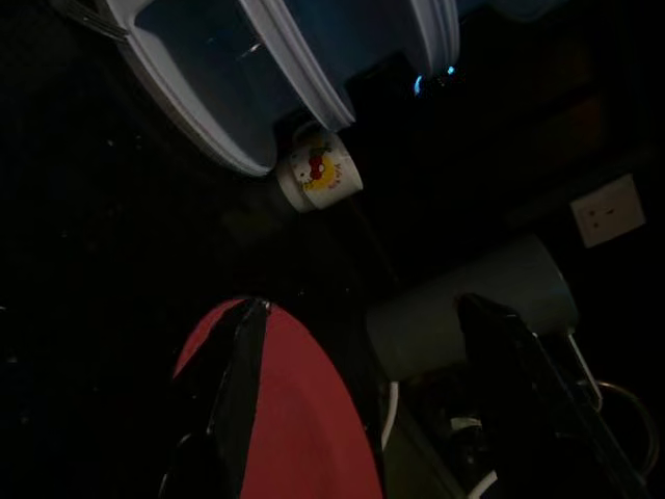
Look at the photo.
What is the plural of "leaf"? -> The plural of "leaf" is "leaves".
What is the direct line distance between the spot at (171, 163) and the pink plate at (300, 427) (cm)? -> Straight-line distance, the spot at (171, 163) to the pink plate at (300, 427): 21.1 cm.
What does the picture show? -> It shows a dark, tilted view of a gripper over a surface with a reddish-pink round object, a printed white cup and some pale-rimmed containers.
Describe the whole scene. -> A dimly lit, tilted view shows a dark surface with a flat reddish-pink round object, a small white cup with a cartoon print, and pale-rimmed containers. A grey cylinder, some white cables and a white wall socket are on the right. Dark gripper fingers reach in from the bottom.
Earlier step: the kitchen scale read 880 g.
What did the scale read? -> The scale read 880 g.
